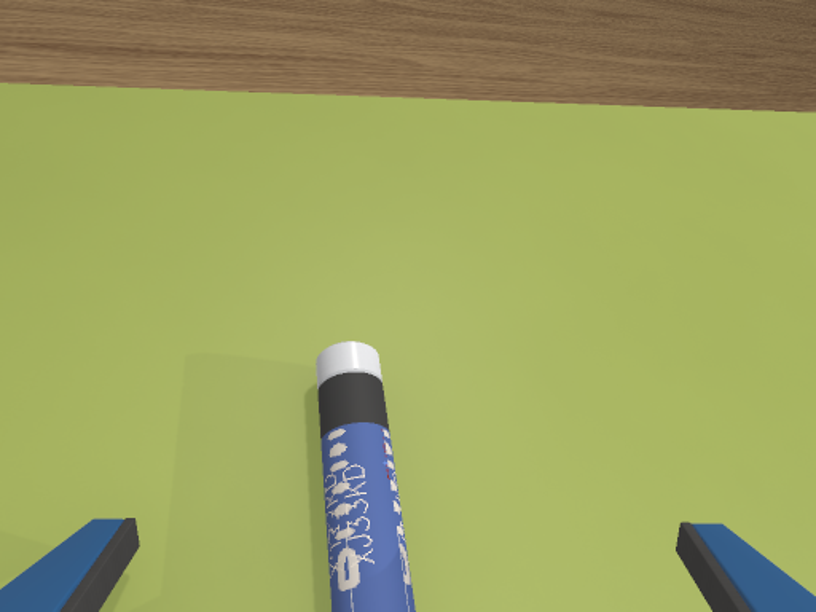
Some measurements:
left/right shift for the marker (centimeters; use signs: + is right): -1.0
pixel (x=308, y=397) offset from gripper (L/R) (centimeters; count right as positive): -2.7
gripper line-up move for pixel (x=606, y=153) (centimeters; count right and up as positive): [9.5, 6.3]
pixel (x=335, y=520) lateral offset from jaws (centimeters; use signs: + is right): -1.6
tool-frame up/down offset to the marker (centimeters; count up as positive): 0.4
